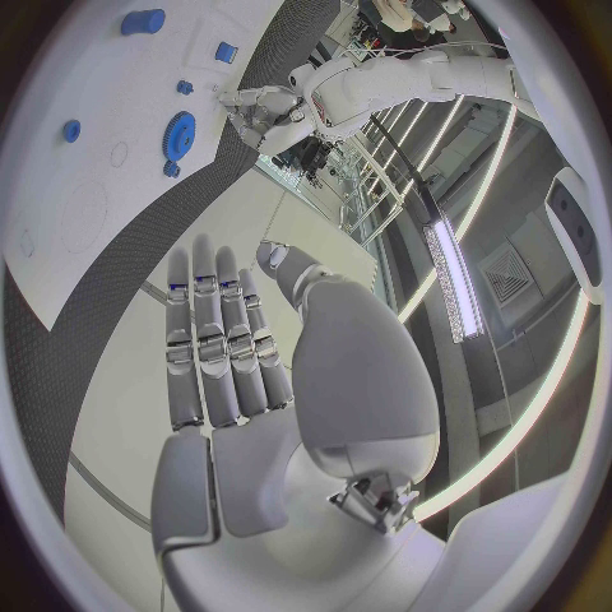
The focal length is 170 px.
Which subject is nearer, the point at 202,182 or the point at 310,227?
the point at 202,182

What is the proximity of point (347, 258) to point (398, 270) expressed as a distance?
157.0cm

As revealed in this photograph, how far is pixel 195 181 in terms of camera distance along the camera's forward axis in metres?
0.282

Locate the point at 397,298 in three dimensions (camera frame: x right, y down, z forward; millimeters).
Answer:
(1354, -55, 2130)

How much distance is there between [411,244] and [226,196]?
2.574 meters

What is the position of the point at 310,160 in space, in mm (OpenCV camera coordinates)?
(111, -1166, 1482)

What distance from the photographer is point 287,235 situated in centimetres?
125.0

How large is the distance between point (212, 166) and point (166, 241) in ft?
0.561

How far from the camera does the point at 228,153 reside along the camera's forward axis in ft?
1.163

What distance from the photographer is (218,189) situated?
431mm

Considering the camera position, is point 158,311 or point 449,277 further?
point 158,311

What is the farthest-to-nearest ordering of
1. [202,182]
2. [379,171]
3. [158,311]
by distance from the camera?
1. [379,171]
2. [158,311]
3. [202,182]

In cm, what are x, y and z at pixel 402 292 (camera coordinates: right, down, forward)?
(147.8, -13.1, 218.3)

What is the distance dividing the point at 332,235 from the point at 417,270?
5.588 feet

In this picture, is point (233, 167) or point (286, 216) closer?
point (233, 167)

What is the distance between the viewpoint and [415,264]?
2.167 meters

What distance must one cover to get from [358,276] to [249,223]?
90.4 centimetres

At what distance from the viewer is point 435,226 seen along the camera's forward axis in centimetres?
49.0

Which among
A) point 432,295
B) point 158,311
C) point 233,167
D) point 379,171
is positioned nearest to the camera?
point 233,167

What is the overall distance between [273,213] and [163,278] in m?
0.865

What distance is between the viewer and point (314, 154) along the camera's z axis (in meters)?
1.459

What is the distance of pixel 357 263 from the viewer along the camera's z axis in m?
1.287

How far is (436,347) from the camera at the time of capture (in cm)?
158.4
